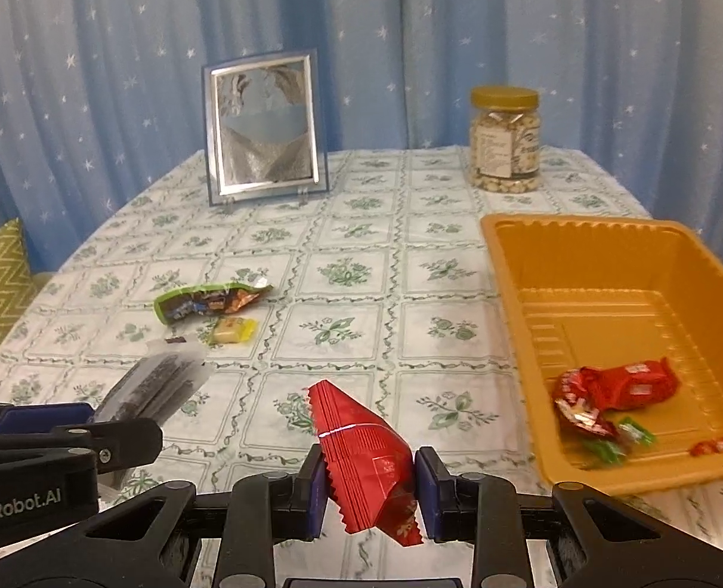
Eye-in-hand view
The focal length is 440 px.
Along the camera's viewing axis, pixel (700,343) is 29.7 cm out.
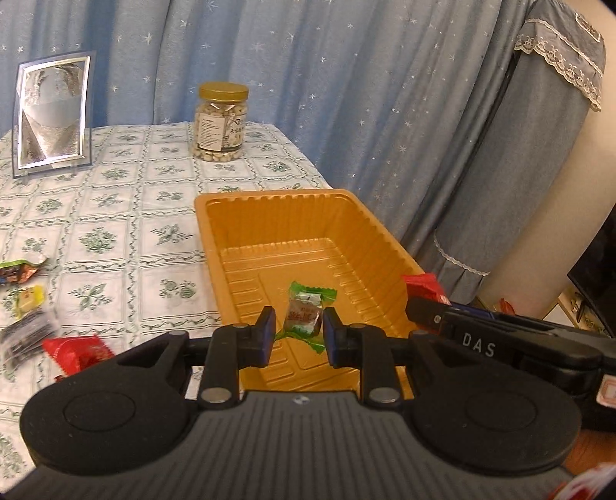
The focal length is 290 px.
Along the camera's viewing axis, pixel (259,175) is 49.8 cm out.
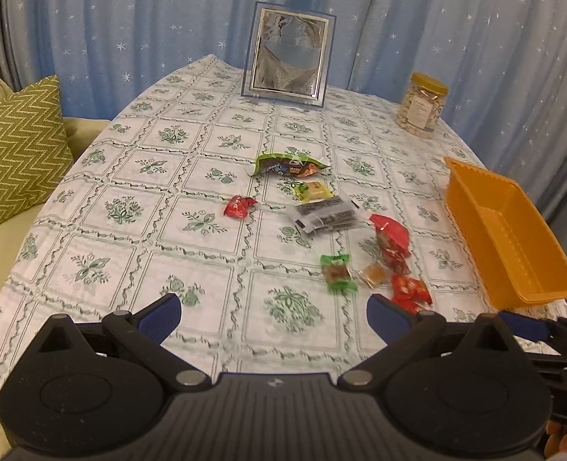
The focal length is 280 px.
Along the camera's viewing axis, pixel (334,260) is 28.1 cm out.
